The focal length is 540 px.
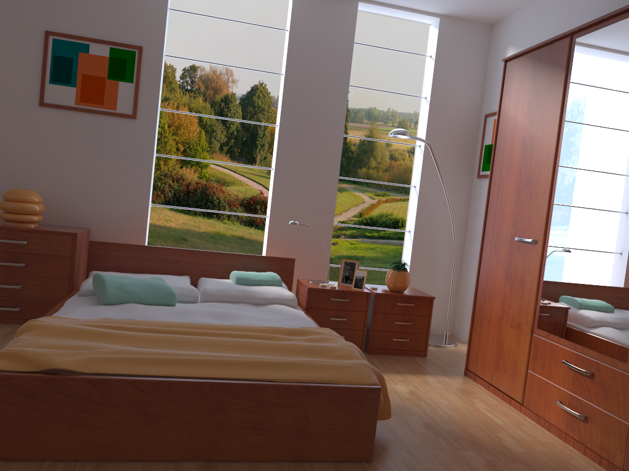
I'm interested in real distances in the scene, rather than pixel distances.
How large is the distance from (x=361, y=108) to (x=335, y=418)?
473 centimetres

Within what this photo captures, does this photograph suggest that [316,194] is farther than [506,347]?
Yes

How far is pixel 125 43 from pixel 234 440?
3004 millimetres

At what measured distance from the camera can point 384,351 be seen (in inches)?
147

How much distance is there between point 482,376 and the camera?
10.7ft

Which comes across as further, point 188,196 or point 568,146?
point 188,196

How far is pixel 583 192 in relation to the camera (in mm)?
2559

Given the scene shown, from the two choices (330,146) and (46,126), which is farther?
(330,146)

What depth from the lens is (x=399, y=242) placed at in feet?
20.7

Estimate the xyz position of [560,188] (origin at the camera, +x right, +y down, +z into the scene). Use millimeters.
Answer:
(1229, -235, 2722)

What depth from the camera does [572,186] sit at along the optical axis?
8.66 ft

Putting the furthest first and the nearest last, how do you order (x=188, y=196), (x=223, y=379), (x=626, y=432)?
(x=188, y=196) → (x=626, y=432) → (x=223, y=379)

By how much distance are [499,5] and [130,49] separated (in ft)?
8.91

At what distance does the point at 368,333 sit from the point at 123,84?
2.46 m

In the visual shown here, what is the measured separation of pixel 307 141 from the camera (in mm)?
4203

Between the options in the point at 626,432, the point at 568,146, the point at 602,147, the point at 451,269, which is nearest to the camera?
the point at 626,432

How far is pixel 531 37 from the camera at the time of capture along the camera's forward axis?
12.8 ft

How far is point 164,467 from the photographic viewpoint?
74.7 inches

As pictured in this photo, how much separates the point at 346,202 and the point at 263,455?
449 centimetres

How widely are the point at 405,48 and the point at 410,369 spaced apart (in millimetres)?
4073

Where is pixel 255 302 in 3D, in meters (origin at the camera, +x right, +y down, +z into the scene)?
(-0.37, 0.42, 3.37)

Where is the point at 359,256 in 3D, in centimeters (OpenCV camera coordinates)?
(53, 24, 634)

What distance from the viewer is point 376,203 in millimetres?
6296
